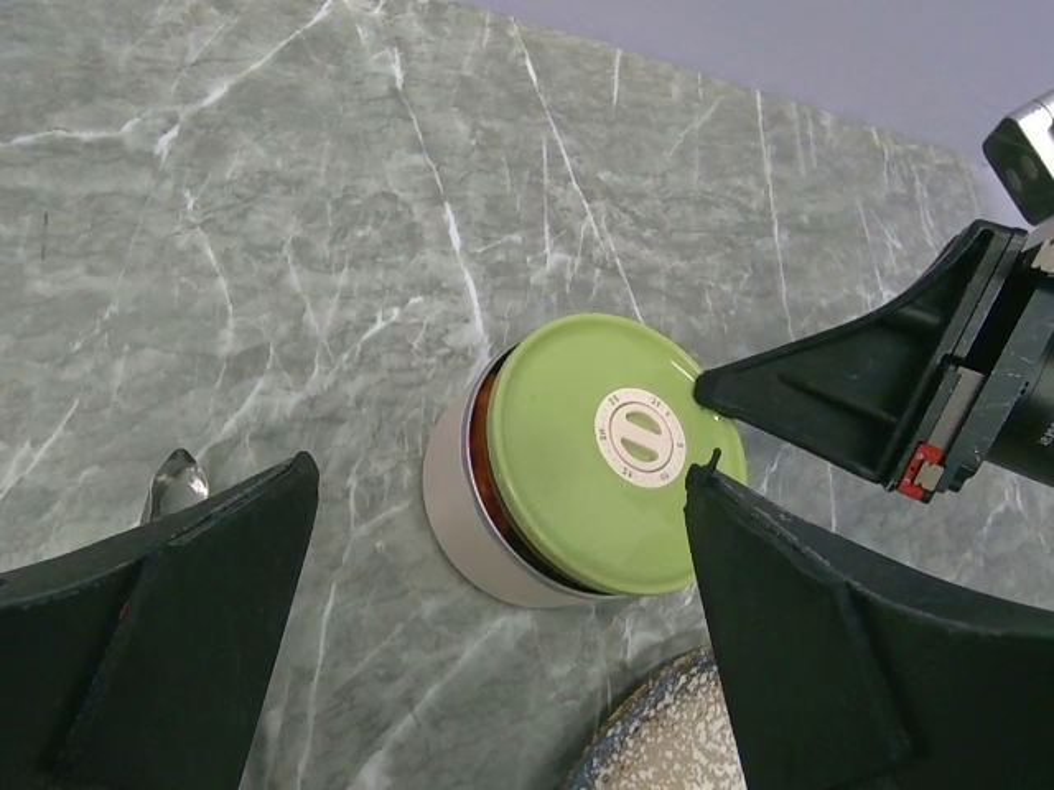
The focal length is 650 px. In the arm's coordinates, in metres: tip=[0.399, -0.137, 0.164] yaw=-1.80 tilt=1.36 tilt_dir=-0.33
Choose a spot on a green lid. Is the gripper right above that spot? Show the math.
Green lid: at (598, 428)
Going straight down, the gripper lands at: (354, 581)
Offset right in the image ≈ 0.072 m
Offset up in the image ≈ 0.053 m
Image right, in the arm's axes = (cos(yaw), sin(yaw)) = (cos(-1.80), sin(-1.80)) = (-0.227, -0.974)
Image up, in the arm's axes = (-sin(yaw), cos(yaw)) = (0.974, -0.227)
Move = offset right * image right + offset up * image up = 0.072 * (-0.227, -0.974) + 0.053 * (0.974, -0.227) = (0.035, -0.082) m
Goal = tip + move = (0.399, -0.137) + (0.035, -0.082) = (0.434, -0.219) m
Length of the move = sqrt(0.035^2 + (-0.082)^2) = 0.089 m
Lined up (within 0.02 m)? 0.089 >= 0.02, so no
